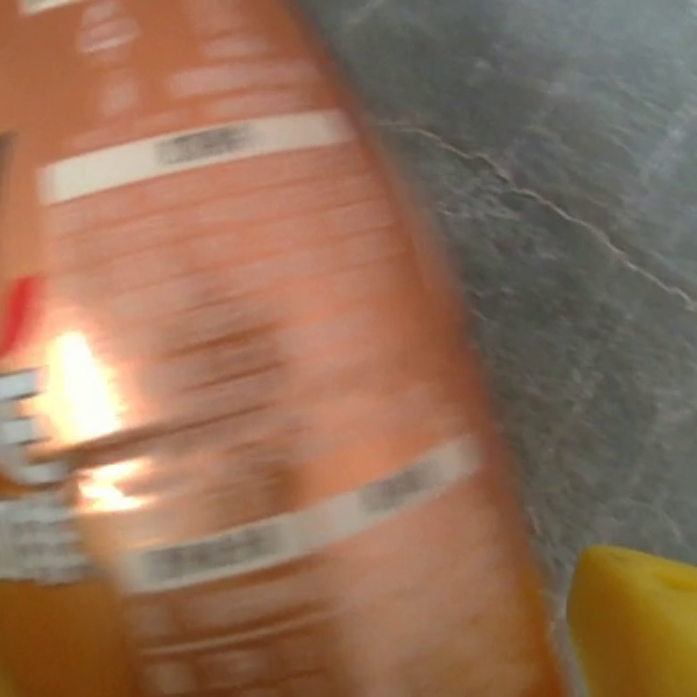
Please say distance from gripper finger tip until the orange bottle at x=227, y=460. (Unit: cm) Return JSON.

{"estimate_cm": 4.9}

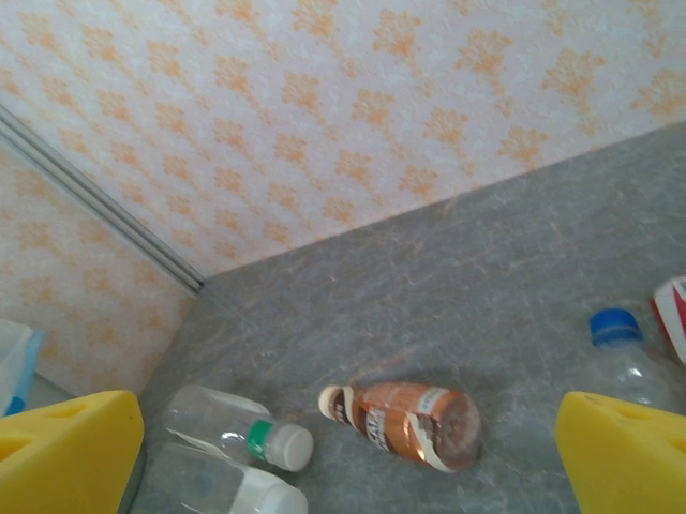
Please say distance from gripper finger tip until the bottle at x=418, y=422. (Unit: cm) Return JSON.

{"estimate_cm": 23.9}

